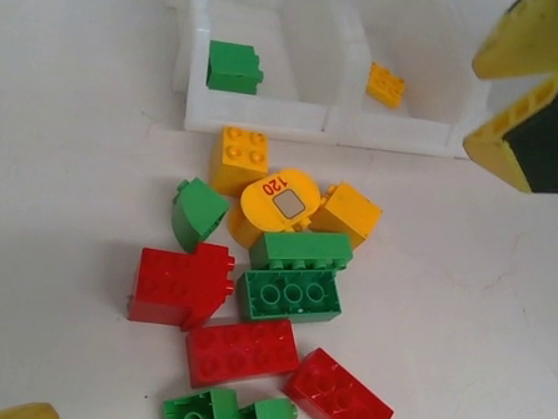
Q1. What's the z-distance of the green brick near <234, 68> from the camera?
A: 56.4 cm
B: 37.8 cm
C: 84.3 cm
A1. B

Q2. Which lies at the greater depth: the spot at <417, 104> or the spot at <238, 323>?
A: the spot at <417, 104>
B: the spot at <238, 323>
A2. A

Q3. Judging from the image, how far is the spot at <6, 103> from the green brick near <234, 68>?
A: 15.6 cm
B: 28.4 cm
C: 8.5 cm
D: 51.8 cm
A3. A

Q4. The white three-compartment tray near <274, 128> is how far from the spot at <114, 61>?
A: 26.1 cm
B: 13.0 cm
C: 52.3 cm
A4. B

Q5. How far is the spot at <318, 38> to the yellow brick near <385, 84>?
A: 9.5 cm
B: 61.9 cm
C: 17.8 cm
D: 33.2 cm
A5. A

